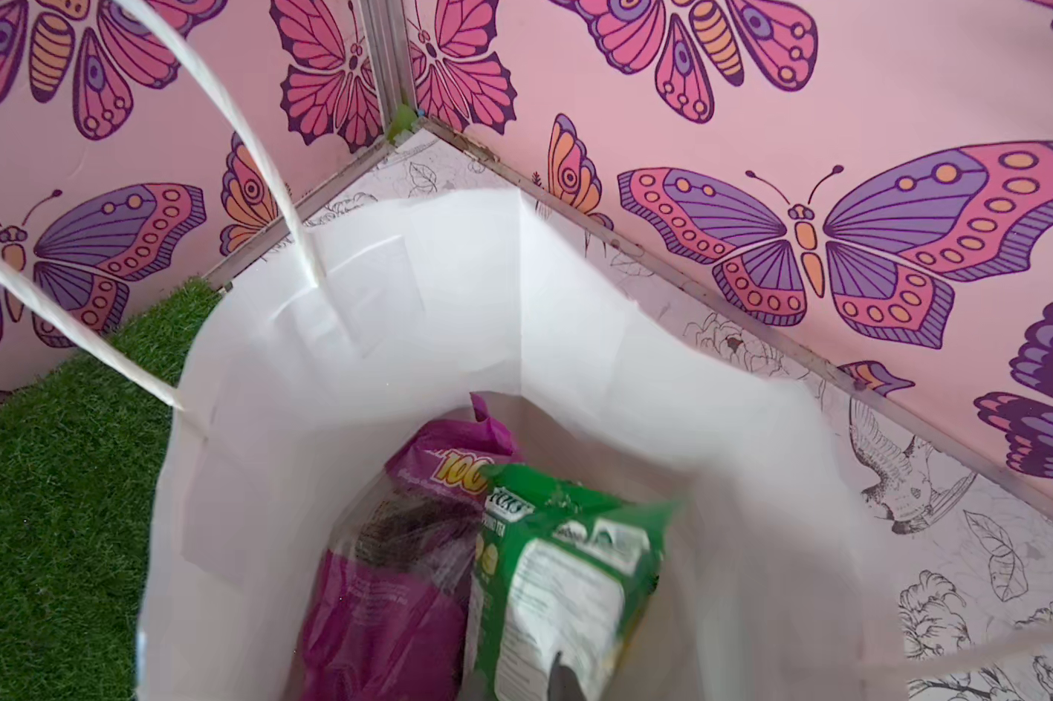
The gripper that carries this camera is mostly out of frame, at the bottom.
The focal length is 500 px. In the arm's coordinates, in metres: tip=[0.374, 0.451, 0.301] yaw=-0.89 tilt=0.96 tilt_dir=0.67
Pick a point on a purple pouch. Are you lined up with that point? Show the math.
Purple pouch: pixel (383, 633)
Going straight down, the gripper lands at: (506, 699)
Offset right in the picture ≈ -0.055 m
Offset up in the picture ≈ 0.025 m
Picture right, in the arm's axes = (cos(yaw), sin(yaw)) = (cos(-0.89), sin(-0.89)) = (0.629, -0.777)
Picture up, in the arm's axes = (-sin(yaw), cos(yaw)) = (0.777, 0.629)
Move = offset right × picture right + offset up × picture up = -0.055 × (0.629, -0.777) + 0.025 × (0.777, 0.629) = (-0.015, 0.058) m
New position = tip + move = (0.374, 0.451) + (-0.015, 0.058) = (0.359, 0.509) m
Distance to move = √((-0.015)² + 0.058²) = 0.060 m
Lined up (within 0.02 m)? 0.060 ≥ 0.02, so no
